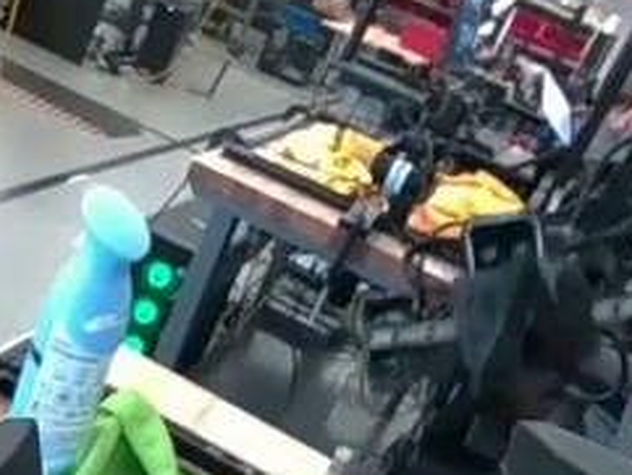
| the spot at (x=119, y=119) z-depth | 4.97 meters |
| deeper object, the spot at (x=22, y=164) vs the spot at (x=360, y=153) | The spot at (x=22, y=164) |
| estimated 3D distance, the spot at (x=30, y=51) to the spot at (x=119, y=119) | 1.03 meters |
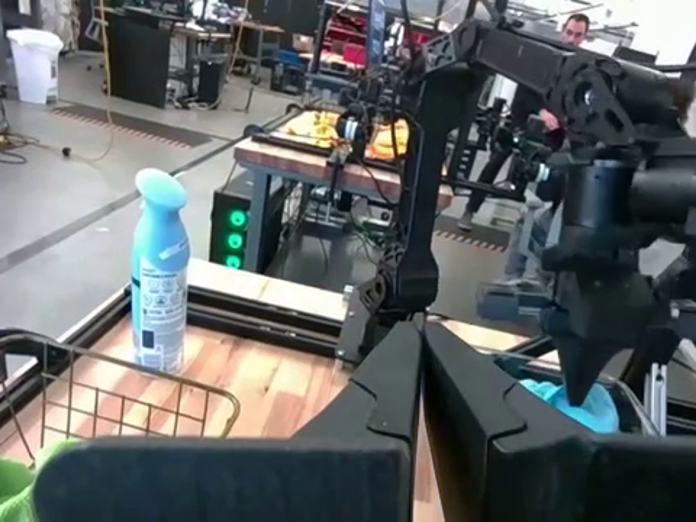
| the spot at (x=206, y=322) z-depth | 0.70 meters |
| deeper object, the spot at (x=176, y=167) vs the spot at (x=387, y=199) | The spot at (x=176, y=167) |
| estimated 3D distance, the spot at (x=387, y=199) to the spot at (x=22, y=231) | 2.14 meters |
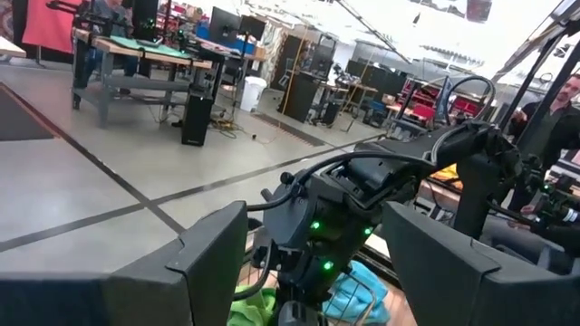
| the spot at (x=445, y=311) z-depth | 0.07 meters |
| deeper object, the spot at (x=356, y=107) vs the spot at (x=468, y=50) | The spot at (x=356, y=107) |
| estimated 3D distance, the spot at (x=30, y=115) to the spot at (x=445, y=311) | 3.80 meters |
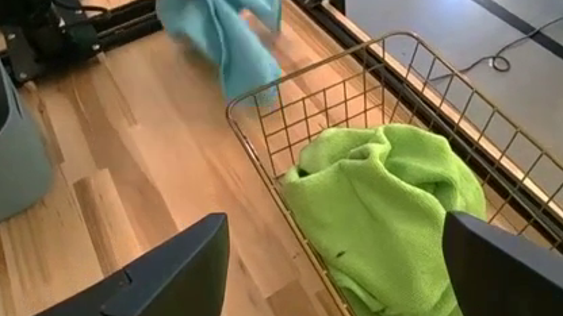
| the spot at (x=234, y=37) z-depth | 0.55 meters |
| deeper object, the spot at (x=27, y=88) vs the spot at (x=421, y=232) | The spot at (x=27, y=88) |
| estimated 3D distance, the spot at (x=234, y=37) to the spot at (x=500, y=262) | 0.51 meters |
